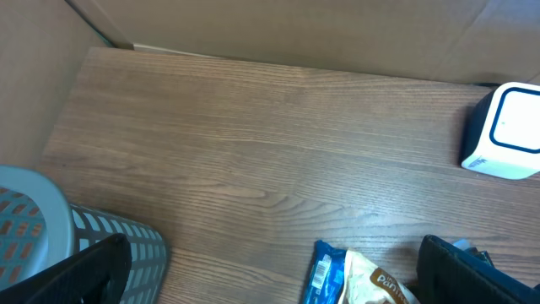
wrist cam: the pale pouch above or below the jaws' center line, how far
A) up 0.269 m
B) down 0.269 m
B
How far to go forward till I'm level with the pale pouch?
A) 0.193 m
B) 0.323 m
A
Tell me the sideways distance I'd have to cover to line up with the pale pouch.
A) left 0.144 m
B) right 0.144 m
B
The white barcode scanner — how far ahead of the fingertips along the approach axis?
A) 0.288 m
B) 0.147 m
A
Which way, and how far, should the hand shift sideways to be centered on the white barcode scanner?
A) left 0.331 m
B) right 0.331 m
B
